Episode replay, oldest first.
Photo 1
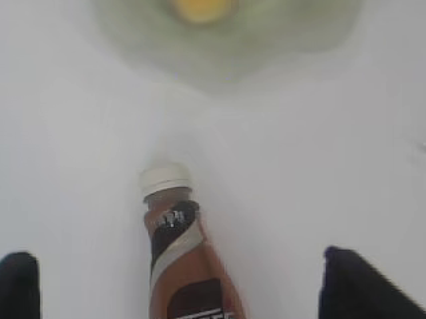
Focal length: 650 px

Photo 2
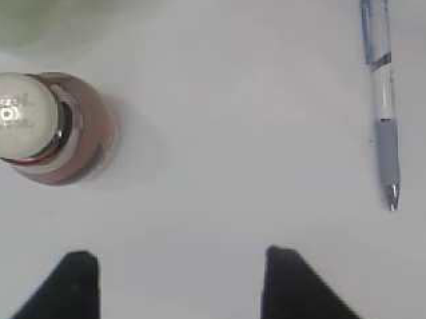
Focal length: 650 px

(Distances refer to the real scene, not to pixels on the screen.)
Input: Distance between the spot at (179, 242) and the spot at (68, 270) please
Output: They're about 11.6 in apart.
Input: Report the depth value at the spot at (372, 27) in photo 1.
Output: It's about 18.5 in away.
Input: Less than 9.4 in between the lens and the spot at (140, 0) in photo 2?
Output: Nope
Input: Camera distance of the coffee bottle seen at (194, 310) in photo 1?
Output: 15.2 in.
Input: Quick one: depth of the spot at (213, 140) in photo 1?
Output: 17.9 in.
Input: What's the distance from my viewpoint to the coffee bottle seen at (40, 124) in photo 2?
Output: Maybe 9.4 in.
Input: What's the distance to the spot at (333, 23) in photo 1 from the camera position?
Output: That's 17.7 in.
